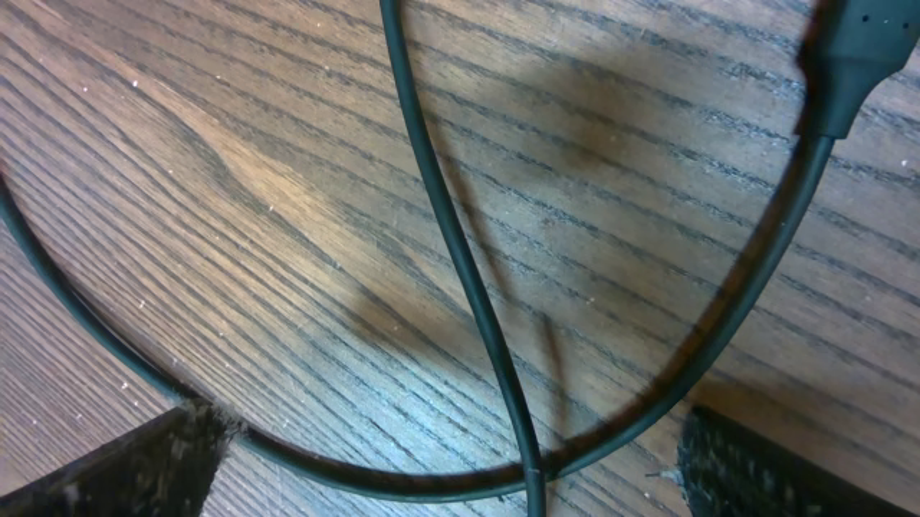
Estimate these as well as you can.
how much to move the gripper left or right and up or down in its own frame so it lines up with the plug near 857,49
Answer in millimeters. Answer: The gripper should go 64 mm right and 70 mm up.
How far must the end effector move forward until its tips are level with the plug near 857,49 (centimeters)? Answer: Something like 1.0 cm.
